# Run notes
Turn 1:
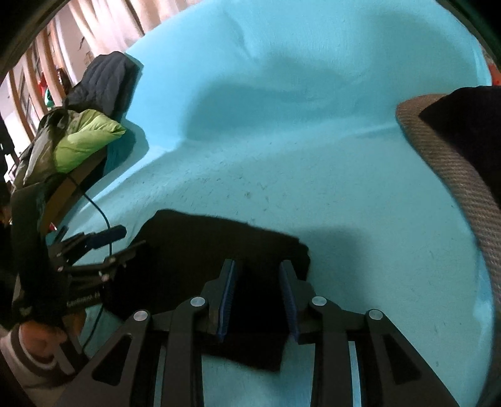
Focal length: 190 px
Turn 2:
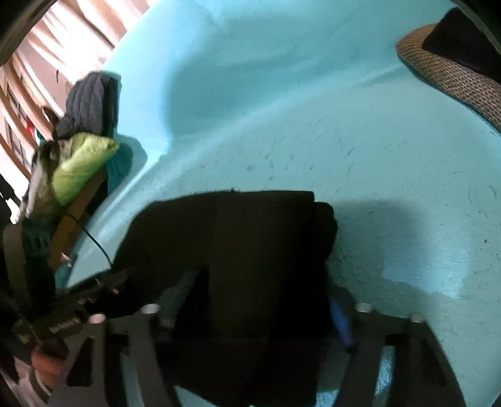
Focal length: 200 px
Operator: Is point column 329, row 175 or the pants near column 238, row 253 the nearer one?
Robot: pants near column 238, row 253
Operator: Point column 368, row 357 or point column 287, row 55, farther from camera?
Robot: point column 287, row 55
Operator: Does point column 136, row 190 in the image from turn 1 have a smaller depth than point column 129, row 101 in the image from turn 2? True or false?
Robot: True.
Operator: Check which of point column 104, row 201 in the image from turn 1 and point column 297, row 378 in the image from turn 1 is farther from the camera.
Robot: point column 104, row 201 in the image from turn 1
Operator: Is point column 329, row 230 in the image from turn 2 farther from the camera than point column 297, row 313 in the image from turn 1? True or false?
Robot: True.
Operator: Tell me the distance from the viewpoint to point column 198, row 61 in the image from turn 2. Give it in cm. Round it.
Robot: 40
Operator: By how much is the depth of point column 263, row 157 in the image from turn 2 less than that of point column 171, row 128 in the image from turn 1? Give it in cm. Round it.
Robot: 29
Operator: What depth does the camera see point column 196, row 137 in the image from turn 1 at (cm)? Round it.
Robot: 55
